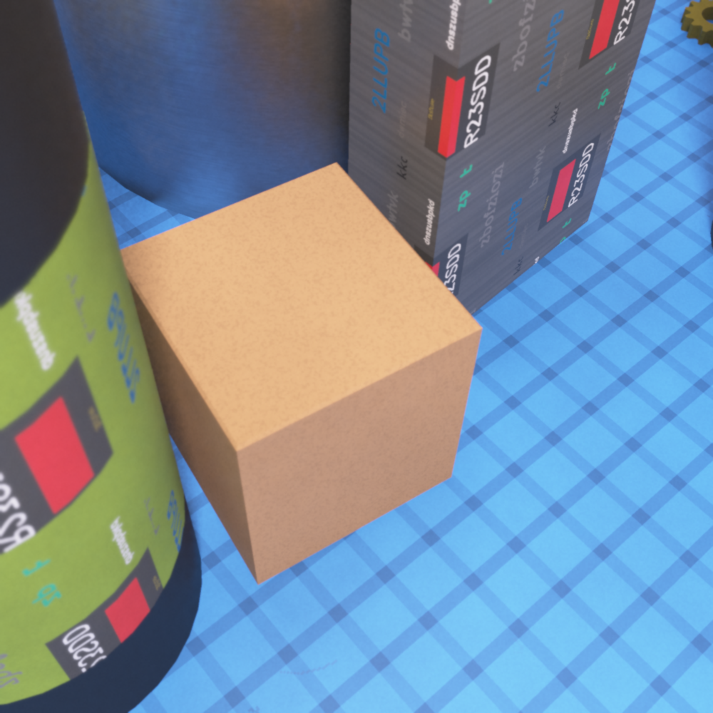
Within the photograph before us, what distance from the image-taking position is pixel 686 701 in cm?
25.0

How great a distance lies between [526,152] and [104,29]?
0.454 feet

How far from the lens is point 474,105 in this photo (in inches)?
9.42

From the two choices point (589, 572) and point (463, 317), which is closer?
point (463, 317)

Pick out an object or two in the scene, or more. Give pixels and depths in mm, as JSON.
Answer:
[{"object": "box", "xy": [303, 363], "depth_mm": 220}]

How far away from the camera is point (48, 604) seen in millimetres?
182

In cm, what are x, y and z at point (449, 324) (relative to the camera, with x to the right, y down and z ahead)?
(2.3, -0.8, 22.8)

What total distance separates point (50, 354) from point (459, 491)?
0.558 feet

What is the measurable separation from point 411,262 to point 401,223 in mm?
41

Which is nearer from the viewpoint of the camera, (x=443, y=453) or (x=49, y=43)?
(x=49, y=43)

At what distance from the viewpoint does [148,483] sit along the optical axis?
19.6 cm

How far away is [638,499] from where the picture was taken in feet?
0.939

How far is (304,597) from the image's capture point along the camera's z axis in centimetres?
26.5

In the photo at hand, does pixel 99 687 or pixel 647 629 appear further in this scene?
pixel 647 629

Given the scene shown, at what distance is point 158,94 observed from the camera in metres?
0.308

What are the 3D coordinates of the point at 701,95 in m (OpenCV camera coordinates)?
(0.148, -0.112, 0.403)

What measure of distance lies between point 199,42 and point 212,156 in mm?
47

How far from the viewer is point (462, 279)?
30.2cm
